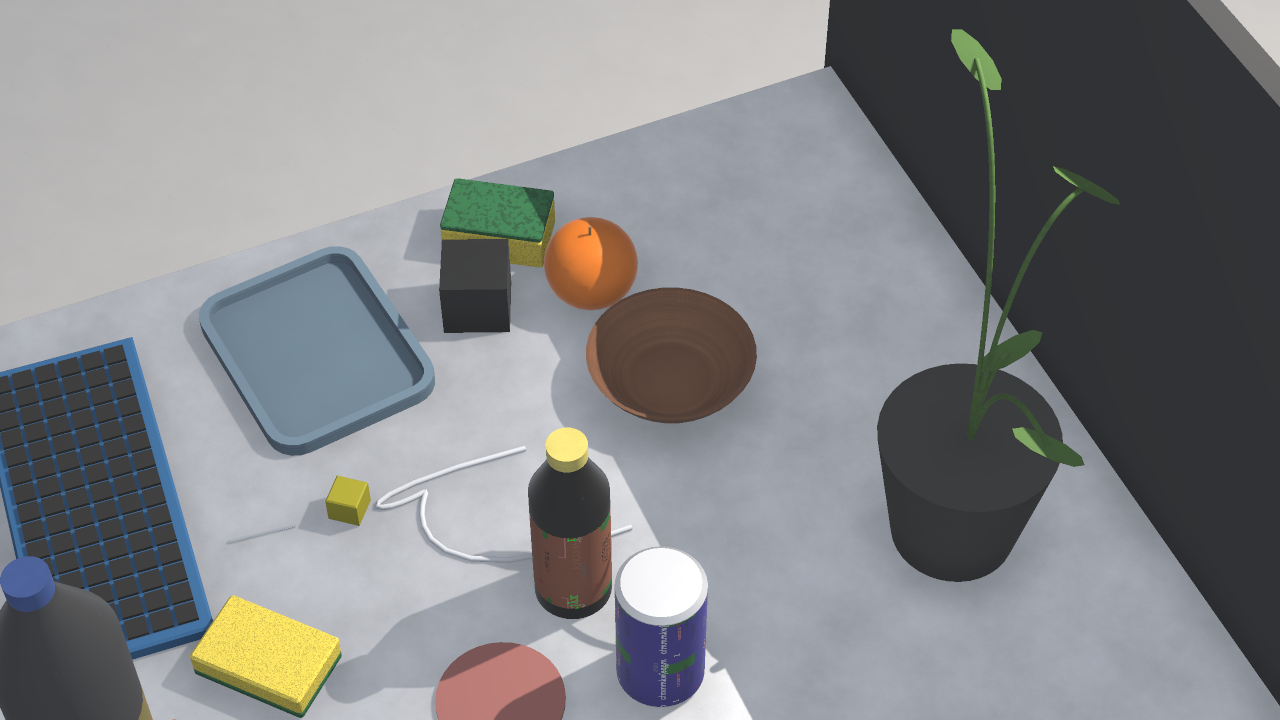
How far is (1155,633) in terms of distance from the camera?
66.91 inches

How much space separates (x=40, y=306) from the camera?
9.223 ft

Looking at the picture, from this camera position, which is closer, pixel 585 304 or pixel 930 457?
pixel 930 457

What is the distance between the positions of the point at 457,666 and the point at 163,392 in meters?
0.37

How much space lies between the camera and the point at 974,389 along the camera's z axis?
1.62 metres

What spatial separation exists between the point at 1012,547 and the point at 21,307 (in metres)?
1.53

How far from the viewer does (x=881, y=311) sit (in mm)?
1899

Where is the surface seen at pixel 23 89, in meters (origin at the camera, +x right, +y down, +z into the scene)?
(-0.838, -0.368, 3.052)

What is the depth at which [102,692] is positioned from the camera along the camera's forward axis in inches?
55.79

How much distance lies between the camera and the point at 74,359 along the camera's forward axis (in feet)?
6.06

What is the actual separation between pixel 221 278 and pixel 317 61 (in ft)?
3.98

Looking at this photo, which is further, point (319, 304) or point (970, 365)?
point (319, 304)

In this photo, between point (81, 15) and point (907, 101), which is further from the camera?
point (81, 15)

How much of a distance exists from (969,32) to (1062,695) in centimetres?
52.6

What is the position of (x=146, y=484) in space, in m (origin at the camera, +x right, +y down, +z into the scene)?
(-0.388, 0.098, 1.767)

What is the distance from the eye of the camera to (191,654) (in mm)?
1662

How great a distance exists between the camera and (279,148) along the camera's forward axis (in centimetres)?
298.2

